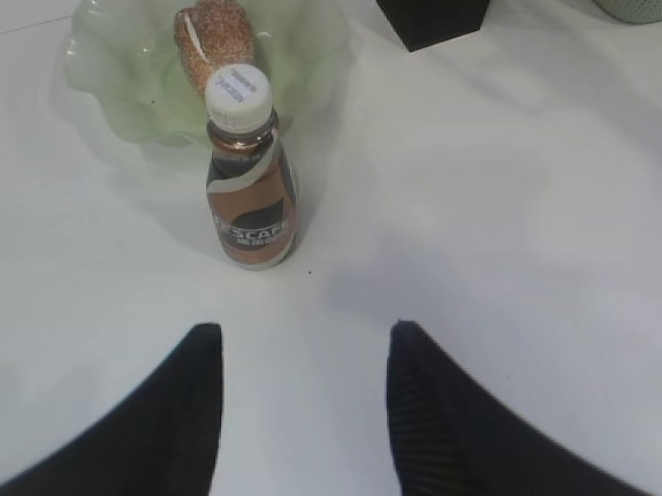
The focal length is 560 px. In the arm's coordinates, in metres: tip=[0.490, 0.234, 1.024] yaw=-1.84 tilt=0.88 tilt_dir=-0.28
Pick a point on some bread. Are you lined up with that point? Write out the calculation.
Bread: pixel (213, 31)
Going straight down, the gripper lands at: (293, 472)
Error right in the picture ~ -0.062 m
Error up in the picture ~ 0.294 m
Picture right, in the arm's axes = (cos(yaw), sin(yaw)) = (cos(-1.84), sin(-1.84)) = (-0.266, -0.964)
Picture up, in the arm's axes = (-sin(yaw), cos(yaw)) = (0.964, -0.266)
Move = error right * picture right + error up * picture up = -0.062 * (-0.266, -0.964) + 0.294 * (0.964, -0.266) = (0.300, -0.018) m
Goal = tip + move = (0.490, 0.234) + (0.300, -0.018) = (0.790, 0.216) m
Length of the move = sqrt(0.300**2 + (-0.018)**2) = 0.301 m
Lined up (within 0.02 m)? 0.301 >= 0.02, so no
